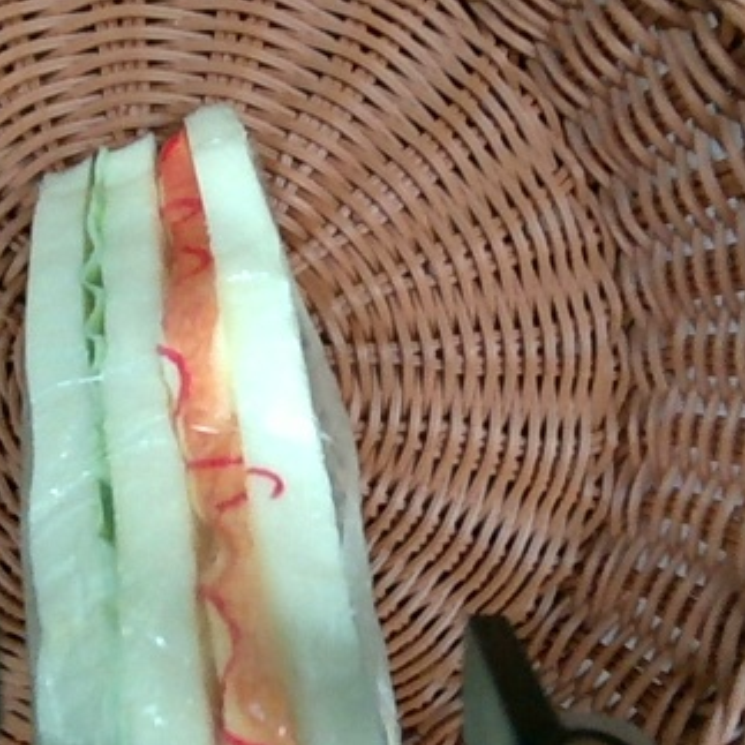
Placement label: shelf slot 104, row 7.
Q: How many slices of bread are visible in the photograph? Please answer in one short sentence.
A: Three slices of bread are visible.
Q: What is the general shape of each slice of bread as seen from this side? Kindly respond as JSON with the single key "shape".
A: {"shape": "long narrow strip"}
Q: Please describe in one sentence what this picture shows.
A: A wrapped sandwich with white bread and layered fillings lies in a brown woven basket, with part of a dark gripper visible at the lower edge.
Q: distance gripper fingertips→the sandwich at pixel column 194, row 508 (millimeters)?
A: 38 mm
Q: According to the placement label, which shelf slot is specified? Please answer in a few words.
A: Shelf slot 104.
Q: The reddish-brown woven basket at pixel column 598, row 204: left or right of the hand?
A: Right
